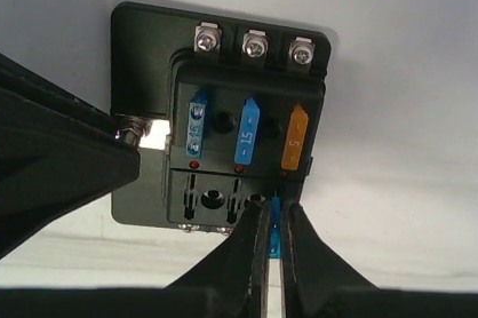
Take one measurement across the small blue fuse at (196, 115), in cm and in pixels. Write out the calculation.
Actual span ≈ 2.1 cm
Endpoints: (193, 157), (198, 92)
Span in pixels = √((198 - 193)² + (157 - 92)²) = 65 px
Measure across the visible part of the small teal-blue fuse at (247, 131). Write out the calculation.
Actual span ≈ 2.0 cm
Endpoints: (242, 163), (253, 99)
Span in pixels = √((253 - 242)² + (163 - 99)²) = 65 px
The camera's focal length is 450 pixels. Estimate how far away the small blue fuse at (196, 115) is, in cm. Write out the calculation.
Depth = focal length × actual span / span in pixels = 450 × 2.1 / 65 = 14.5 cm
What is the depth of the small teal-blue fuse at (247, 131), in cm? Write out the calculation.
Depth = focal length × actual span / span in pixels = 450 × 2.0 / 65 = 13.8 cm
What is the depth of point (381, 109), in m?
0.169
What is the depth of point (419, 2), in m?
0.150
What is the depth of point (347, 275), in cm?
8.6
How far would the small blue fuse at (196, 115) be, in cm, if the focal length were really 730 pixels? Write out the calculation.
Depth = focal length × actual span / span in pixels = 730 × 2.1 / 65 = 23.6 cm
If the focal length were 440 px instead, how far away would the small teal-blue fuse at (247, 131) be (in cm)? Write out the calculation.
Depth = focal length × actual span / span in pixels = 440 × 2.0 / 65 = 13.5 cm
